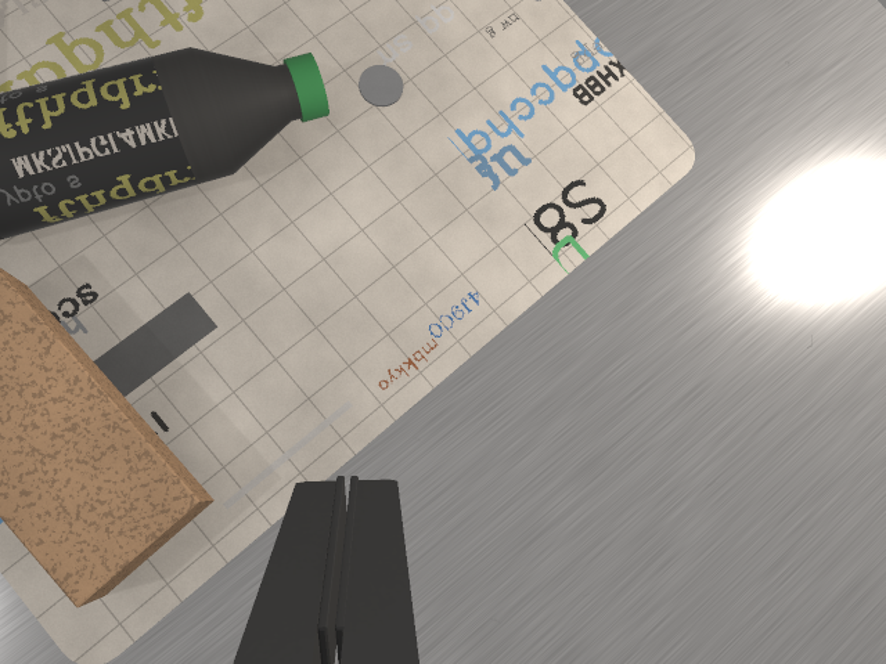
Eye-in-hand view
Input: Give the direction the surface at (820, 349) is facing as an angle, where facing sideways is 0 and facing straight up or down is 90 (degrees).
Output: 90
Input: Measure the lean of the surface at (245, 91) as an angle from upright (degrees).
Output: 60
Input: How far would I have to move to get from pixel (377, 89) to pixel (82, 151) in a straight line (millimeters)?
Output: 152
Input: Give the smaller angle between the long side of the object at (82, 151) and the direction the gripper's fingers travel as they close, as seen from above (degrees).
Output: 19
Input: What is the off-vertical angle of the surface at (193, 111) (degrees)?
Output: 66
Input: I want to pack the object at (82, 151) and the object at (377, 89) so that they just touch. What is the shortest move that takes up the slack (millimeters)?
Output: 27
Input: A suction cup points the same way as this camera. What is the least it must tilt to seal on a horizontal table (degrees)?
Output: 14
